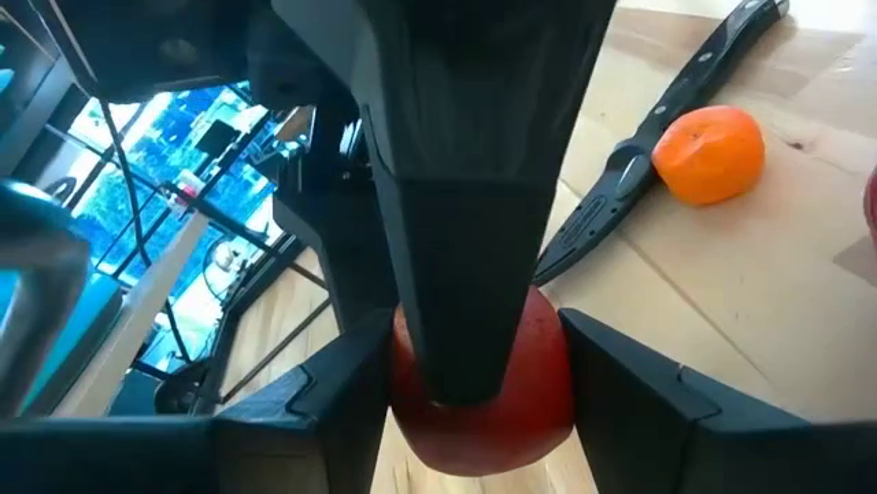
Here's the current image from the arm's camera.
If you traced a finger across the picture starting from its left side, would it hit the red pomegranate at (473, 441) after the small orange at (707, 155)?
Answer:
no
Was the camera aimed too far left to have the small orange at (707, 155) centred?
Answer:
yes
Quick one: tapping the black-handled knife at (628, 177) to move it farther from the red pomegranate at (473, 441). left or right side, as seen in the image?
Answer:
left
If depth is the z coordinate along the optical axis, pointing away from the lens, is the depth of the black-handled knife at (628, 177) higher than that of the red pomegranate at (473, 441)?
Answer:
yes
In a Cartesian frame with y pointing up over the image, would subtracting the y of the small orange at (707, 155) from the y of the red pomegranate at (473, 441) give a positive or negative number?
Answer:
negative
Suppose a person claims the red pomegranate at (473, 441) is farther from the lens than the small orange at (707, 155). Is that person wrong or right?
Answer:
wrong
